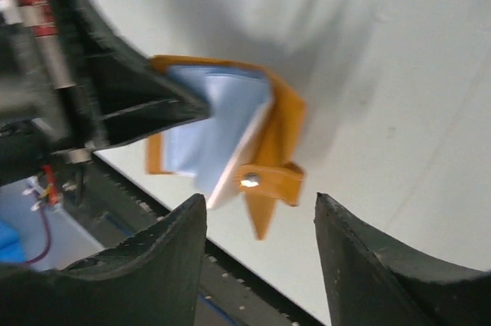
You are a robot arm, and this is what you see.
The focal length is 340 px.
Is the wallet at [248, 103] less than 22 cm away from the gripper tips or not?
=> yep
